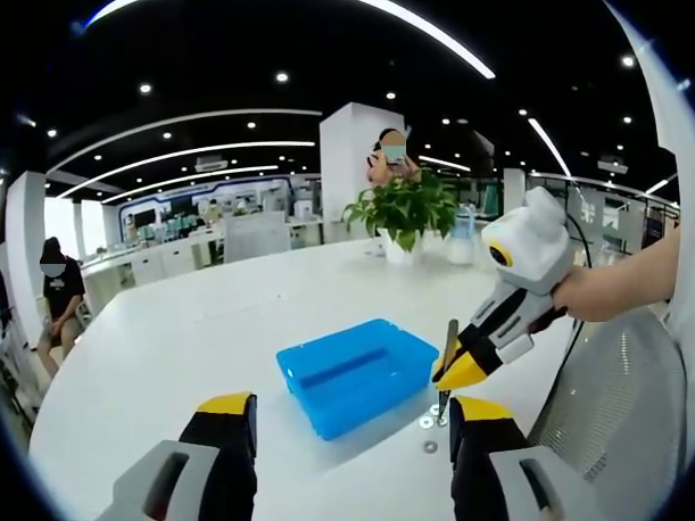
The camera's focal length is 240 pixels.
How far away from the viewer does point (414,388) sit? Roughly is fine. Spell it out.

Ten inches.

Point (340,172) is how far from the camera? Roughly is fine. Spell it out.

One hundred twenty-eight inches.

Which is further off, point (299,264) or point (419,465)?

Point (299,264).

